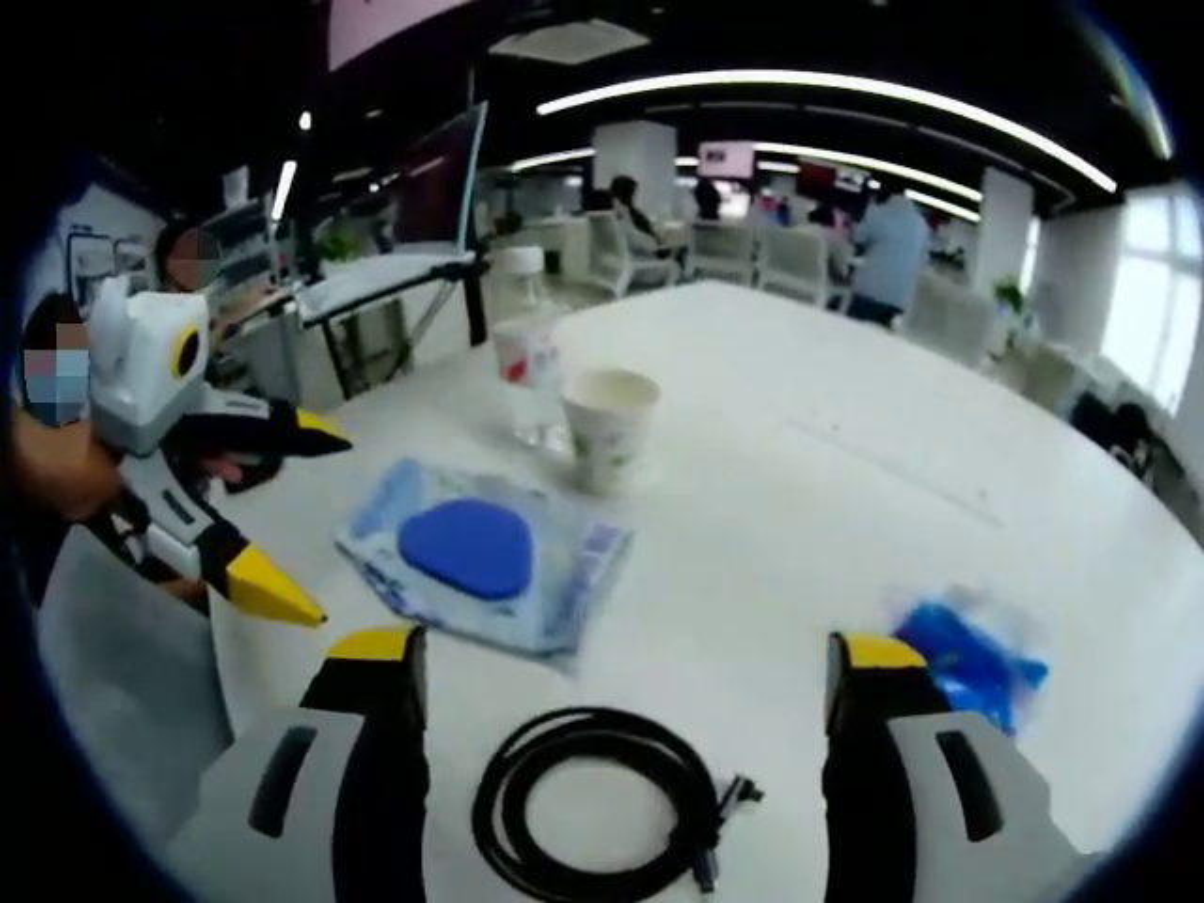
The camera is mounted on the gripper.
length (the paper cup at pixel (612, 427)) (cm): 9.7
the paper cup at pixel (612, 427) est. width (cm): 5.6
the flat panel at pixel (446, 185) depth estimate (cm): 46.3
